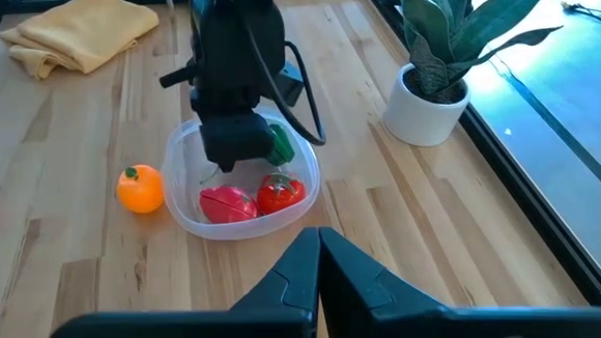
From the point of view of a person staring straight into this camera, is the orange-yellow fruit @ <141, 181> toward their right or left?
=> Right.
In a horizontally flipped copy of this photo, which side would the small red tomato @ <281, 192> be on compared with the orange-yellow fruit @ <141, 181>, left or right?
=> Left.
